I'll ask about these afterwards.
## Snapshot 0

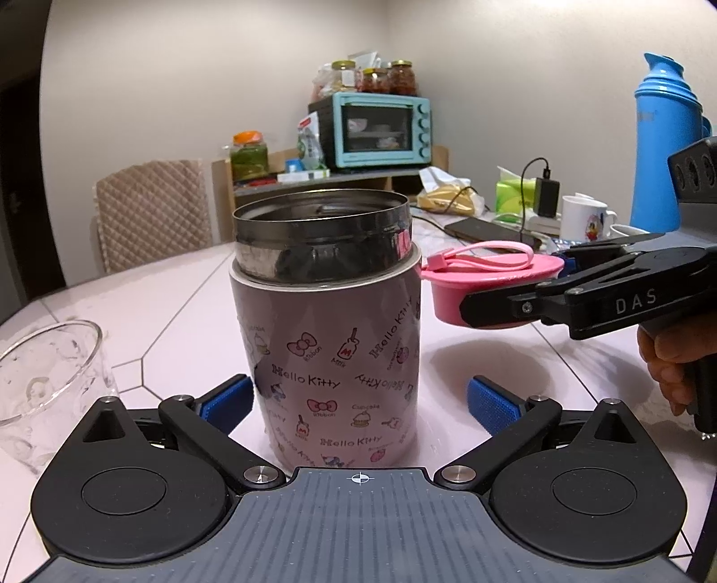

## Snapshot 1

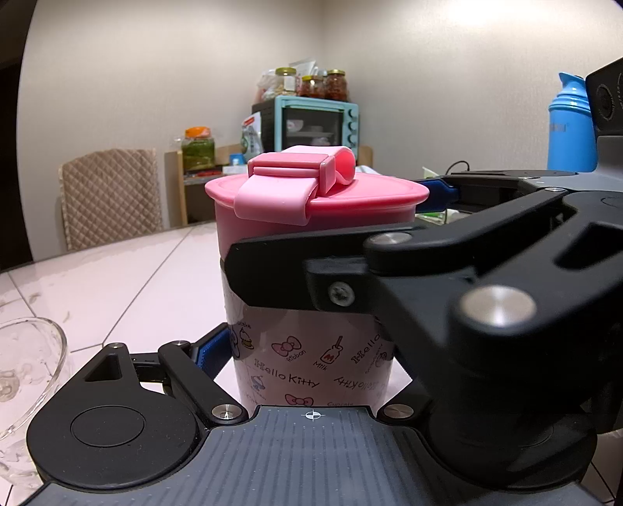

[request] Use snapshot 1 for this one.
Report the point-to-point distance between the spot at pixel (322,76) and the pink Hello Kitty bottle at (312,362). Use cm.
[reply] 142.3
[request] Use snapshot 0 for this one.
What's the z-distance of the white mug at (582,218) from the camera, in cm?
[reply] 42.7
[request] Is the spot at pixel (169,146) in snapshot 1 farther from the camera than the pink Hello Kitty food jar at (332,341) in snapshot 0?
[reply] Yes.
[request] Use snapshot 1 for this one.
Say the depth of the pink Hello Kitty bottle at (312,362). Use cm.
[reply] 9.2
